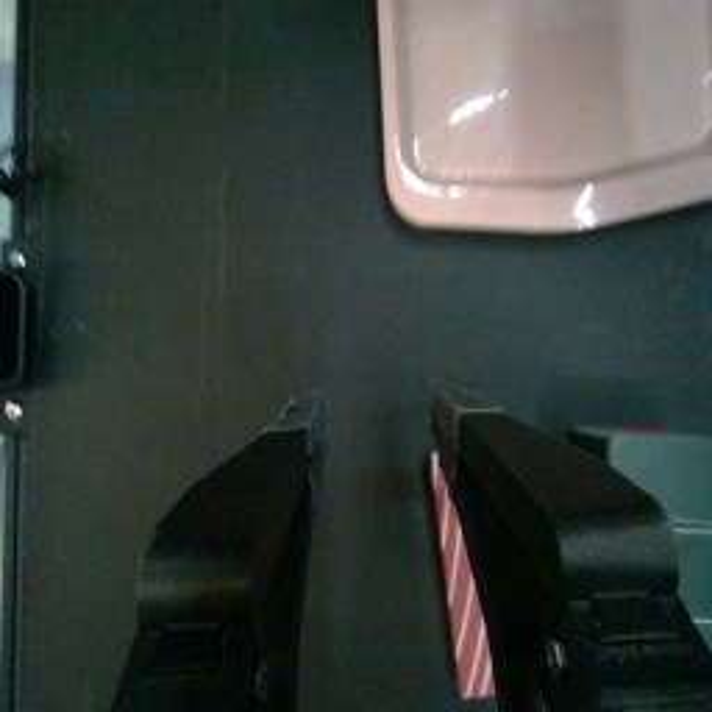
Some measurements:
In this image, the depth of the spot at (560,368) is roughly 192mm.
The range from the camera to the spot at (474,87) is 198mm.
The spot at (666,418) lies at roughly 185mm from the camera.
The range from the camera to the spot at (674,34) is 187mm.
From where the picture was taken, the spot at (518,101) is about 194mm away.
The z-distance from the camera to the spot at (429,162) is 200mm.
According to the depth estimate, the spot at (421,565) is 194mm from the camera.
